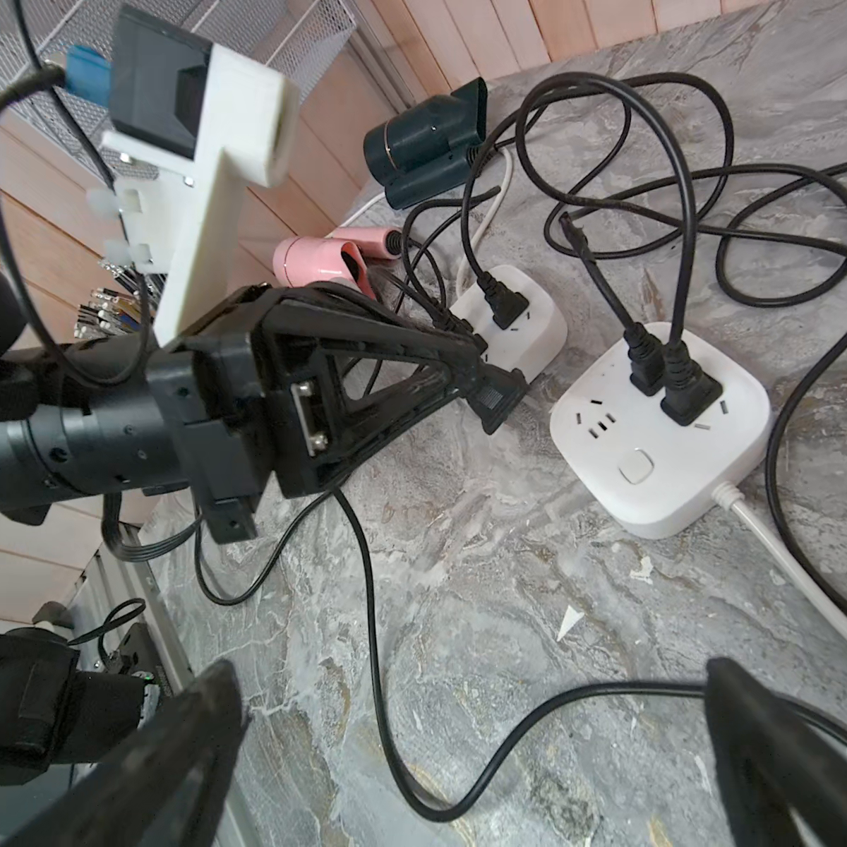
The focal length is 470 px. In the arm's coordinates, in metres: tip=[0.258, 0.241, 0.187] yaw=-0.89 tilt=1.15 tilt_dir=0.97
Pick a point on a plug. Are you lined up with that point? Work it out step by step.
Plug: pixel (496, 399)
Going straight down, the gripper lands at: (685, 733)
Error right in the image ≈ -0.028 m
Error up in the image ≈ 0.114 m
Image right, in the arm's axes = (cos(yaw), sin(yaw)) = (cos(-0.89), sin(-0.89)) = (0.629, -0.777)
Image up, in the arm's axes = (-sin(yaw), cos(yaw)) = (0.777, 0.629)
Move = error right × image right + error up × image up = -0.028 × (0.629, -0.777) + 0.114 × (0.777, 0.629) = (0.071, 0.093) m
Target = tip + move = (0.258, 0.241) + (0.071, 0.093) = (0.329, 0.334) m
Distance to move = √(0.071² + 0.093²) = 0.117 m
Lined up (within 0.02 m)? 0.117 ≥ 0.02, so no
